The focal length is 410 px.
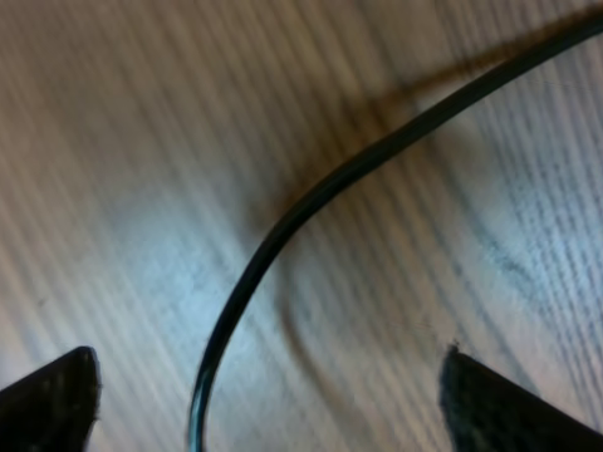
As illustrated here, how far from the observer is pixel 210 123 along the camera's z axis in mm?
122

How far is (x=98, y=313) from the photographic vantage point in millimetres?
149

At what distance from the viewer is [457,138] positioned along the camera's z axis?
0.11 metres

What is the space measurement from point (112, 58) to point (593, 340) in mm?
165

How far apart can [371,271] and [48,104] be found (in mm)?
118

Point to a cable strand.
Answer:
(287,226)

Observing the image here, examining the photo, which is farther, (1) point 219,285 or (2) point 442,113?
(1) point 219,285

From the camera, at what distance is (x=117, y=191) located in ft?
0.44

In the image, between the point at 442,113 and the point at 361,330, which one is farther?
the point at 361,330

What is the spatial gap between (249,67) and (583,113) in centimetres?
8.8

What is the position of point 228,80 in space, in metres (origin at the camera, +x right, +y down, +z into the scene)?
(-0.022, -0.042, 0.118)

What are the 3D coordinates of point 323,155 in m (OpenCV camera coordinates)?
(0.006, -0.021, 0.119)

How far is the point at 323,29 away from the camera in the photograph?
0.11m

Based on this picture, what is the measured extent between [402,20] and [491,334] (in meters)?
0.09

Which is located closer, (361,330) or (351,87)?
(351,87)

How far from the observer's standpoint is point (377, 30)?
10.8 centimetres

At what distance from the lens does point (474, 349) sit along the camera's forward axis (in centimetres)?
12.9

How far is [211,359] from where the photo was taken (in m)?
0.14
